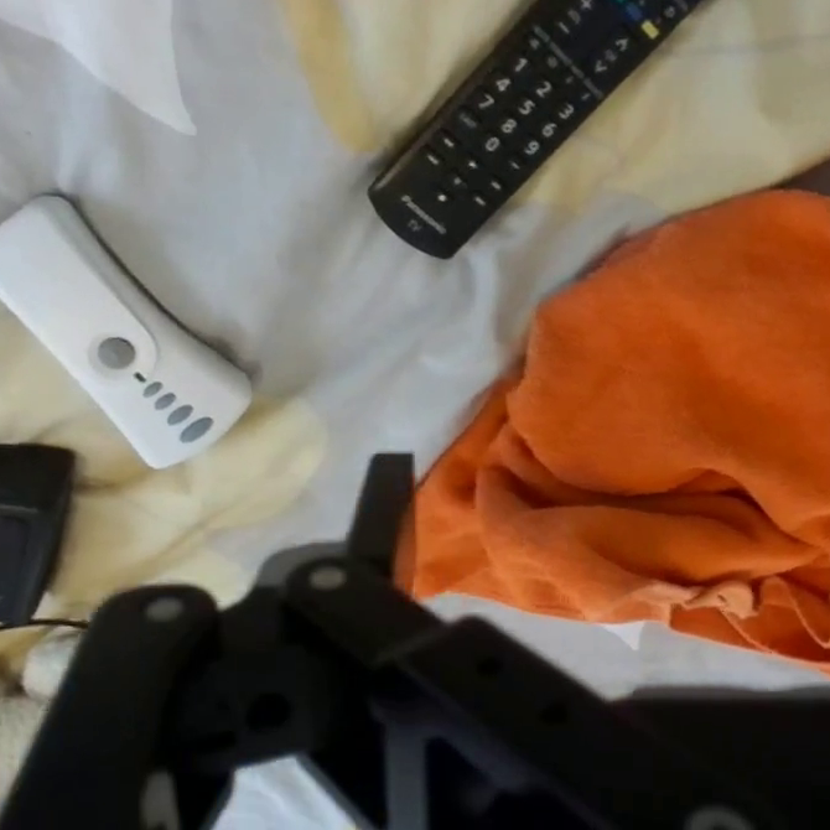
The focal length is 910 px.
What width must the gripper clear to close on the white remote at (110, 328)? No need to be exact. About 48 mm.
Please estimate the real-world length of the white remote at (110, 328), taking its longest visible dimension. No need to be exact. About 131 mm.
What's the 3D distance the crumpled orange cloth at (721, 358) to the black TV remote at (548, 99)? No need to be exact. About 138 mm.
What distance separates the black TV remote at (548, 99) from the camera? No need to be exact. About 387 mm.
